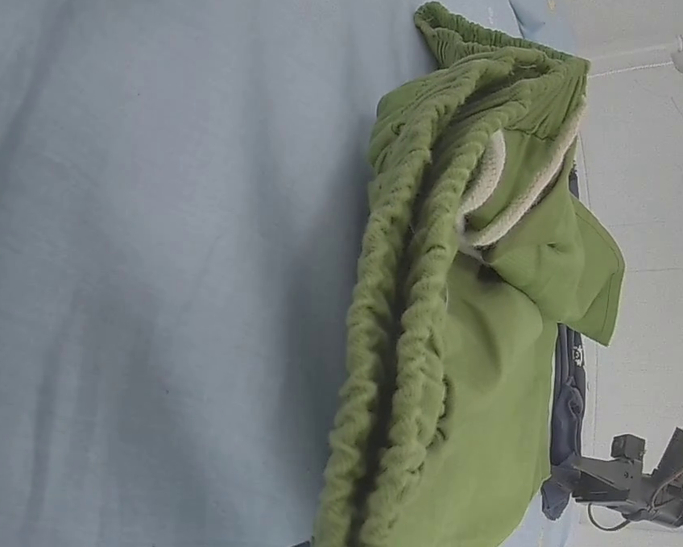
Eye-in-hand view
Query: Depth to the spot at (261,282), please. Give it in centimeters.
Result: ~11.6cm
Query: camera to the spot at (627,375) distance pls
Give it in centimeters.
Result: ~84.2cm
Query: What's the straight distance from the spot at (353,122) over to the spot at (261,282) in centimeters?
Result: ~8.2cm
Query: What's the depth to the spot at (353,122) in centimeters?
Result: ~16.3cm
Query: Estimate how far from the lens the spot at (77,223) is. Give it in centimeters.
Result: ~7.5cm
Query: How far is the spot at (644,21) from me, looking through this camera in centimeters?
Result: ~117.9cm
